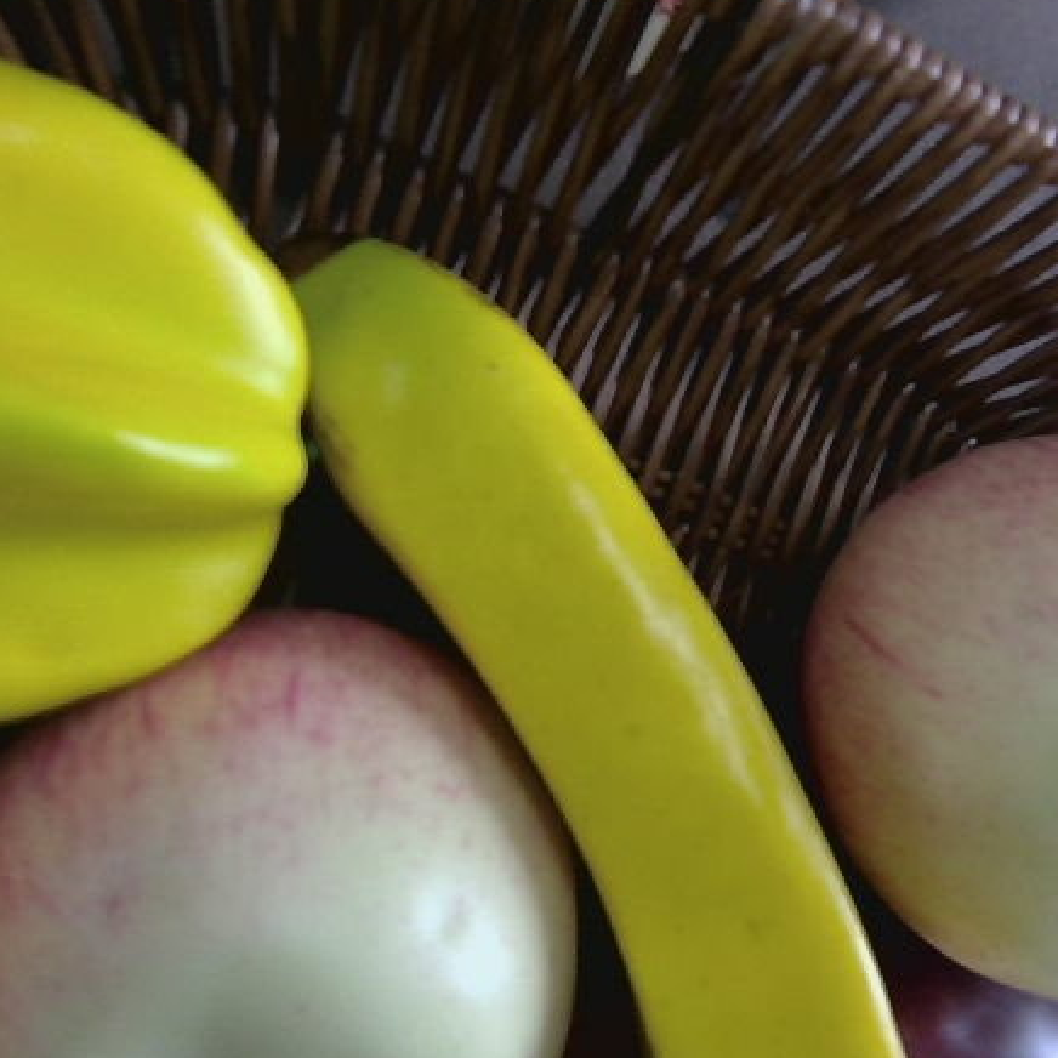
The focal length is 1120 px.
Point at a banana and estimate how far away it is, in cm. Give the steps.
Pixel: (462, 447)
Endpoints: (524, 742), (724, 636)
Apparent span = sqrt((724 - 524)^2 + (742 - 636)^2) = 226 px
Actual span: about 2.3 cm
Depth = focal length * actual span / apparent span = 1120 * 2.3 / 226 = 11.4 cm
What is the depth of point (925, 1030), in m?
0.168
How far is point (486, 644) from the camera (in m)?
0.115
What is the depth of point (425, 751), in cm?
11.6
